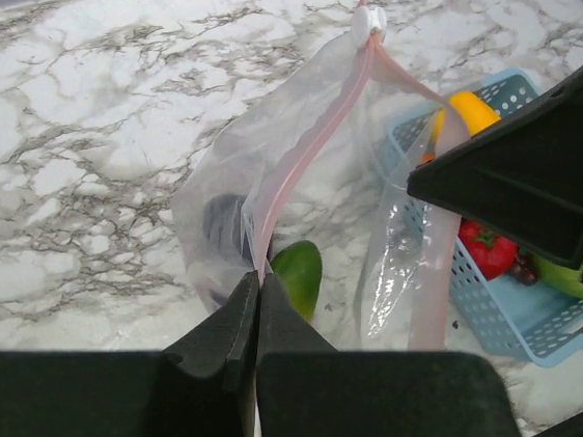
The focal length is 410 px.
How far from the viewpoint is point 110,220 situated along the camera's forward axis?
0.456 metres

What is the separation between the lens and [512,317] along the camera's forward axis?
0.485m

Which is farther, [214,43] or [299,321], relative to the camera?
[214,43]

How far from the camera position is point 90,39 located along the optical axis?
1.732 feet

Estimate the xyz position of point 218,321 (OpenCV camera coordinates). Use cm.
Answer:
(-1.7, 2.4, 9.5)

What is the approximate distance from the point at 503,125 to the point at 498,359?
1.318 ft

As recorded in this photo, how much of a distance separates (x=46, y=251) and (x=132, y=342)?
139mm

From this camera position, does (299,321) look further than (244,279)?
No

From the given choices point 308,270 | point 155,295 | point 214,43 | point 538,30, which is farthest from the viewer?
point 538,30

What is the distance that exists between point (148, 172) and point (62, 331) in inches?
7.79

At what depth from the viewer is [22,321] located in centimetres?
40.9

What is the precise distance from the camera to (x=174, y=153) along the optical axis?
494 mm

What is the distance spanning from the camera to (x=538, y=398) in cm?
46.3

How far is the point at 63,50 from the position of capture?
0.518 metres

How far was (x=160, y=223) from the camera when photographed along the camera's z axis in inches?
18.25

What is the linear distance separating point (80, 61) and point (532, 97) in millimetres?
567

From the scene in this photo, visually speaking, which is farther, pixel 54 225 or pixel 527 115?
pixel 54 225

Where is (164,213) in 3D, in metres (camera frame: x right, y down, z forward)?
(-0.148, -0.006, 0.469)

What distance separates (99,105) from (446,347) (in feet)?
1.668

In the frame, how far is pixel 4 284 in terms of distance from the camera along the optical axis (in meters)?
0.418

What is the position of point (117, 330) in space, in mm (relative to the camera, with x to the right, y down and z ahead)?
(-184, 118, 420)

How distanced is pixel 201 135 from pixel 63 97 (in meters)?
0.177

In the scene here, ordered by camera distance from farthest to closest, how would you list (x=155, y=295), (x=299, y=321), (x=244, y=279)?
(x=155, y=295), (x=244, y=279), (x=299, y=321)
